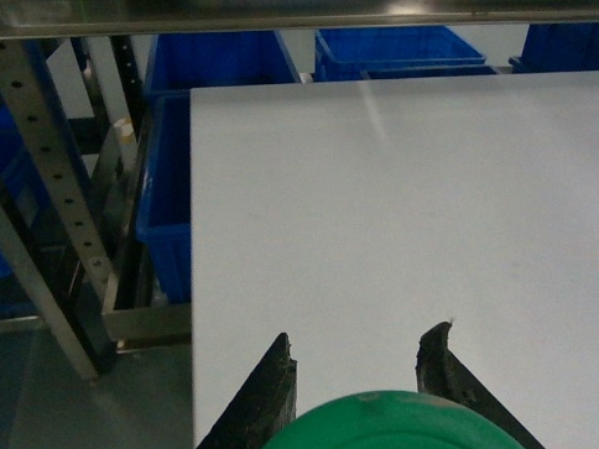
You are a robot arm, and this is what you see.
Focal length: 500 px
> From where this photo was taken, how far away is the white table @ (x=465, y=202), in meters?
0.415 meters.
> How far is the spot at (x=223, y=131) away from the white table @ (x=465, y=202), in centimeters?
22.7 centimeters.
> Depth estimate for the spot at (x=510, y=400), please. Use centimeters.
29.4 centimeters.
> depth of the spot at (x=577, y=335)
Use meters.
0.327 meters.
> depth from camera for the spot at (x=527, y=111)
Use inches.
20.3 inches.
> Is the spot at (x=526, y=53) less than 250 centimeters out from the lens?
Yes.
